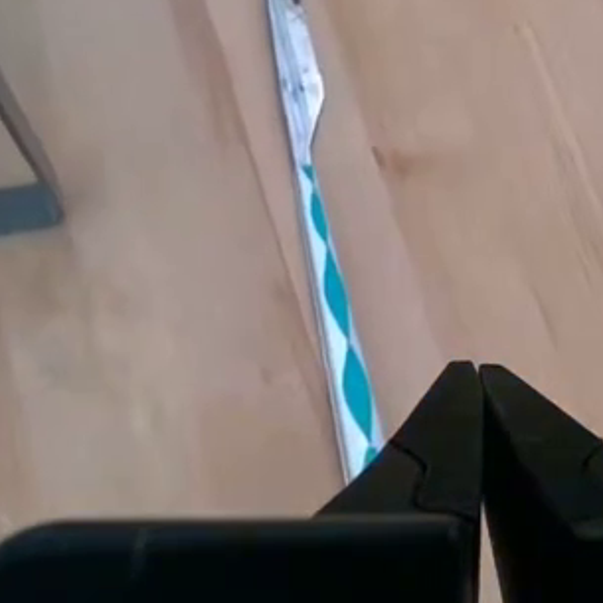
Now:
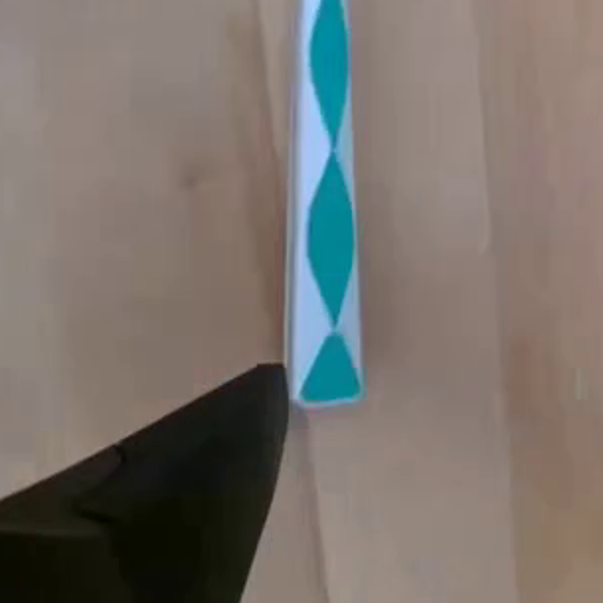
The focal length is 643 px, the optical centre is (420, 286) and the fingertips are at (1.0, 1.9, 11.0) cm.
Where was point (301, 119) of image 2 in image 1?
[328, 330]
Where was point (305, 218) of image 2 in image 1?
[339, 381]
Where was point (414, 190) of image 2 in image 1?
[396, 355]
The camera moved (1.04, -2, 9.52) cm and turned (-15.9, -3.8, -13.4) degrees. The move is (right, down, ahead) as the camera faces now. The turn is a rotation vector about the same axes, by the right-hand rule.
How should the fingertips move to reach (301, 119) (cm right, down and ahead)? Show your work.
Match in image 1: (328, 330)
Lens distortion: small
Corrected for the turn = (328, 330) rotated by (15.9, 3.8, 13.4) degrees = (383, 133)
Parallax in x = 383 - 301 = 82 px
Pixels from centre = 383 - 420 = -37 px
Depth = (focal length * move right - pixels from centre * move ahead) / parallax = (643 * 1.04 - (-37) * 9.52) / 82 = (668.72 - (-352.24)) / 82 = 1020.96 / 82 = 12.5 cm
Right of the camera = (x - centre x) * depth / focal length = (301 - 420) * 12.5 / 643 = -2.3 cm
Down from the camera = (y - centre y) * depth / focal length = (119 - 286) * 12.5 / 643 = -3.2 cm
Offset = (right, down, depth) - fingertips = (-2.3, -3.2, 12.5) - (1.0, 1.9, 11.0) = (-3.3, -5.1, 1.5) cm
Between the fingers? no
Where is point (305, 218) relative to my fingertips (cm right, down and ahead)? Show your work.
Match in image 1: (339, 381)
Lens distortion: small
Corrected for the turn = (339, 381) rotated by (15.9, 3.8, 13.4) degrees = (383, 187)
Parallax in x = 383 - 305 = 78 px
Pixels from centre = 383 - 420 = -37 px
Depth = (focal length * move right - pixels from centre * move ahead) / parallax = (643 * 1.04 - (-37) * 9.52) / 78 = (668.72 - (-352.24)) / 78 = 1020.96 / 78 = 13.1 cm
Right of the camera = (x - centre x) * depth / focal length = (305 - 420) * 13.1 / 643 = -2.3 cm
Down from the camera = (y - centre y) * depth / focal length = (218 - 286) * 13.1 / 643 = -1.4 cm
Offset = (right, down, depth) - fingertips = (-2.3, -1.4, 13.1) - (1.0, 1.9, 11.0) = (-3.3, -3.3, 2.1) cm
Between the fingers? no
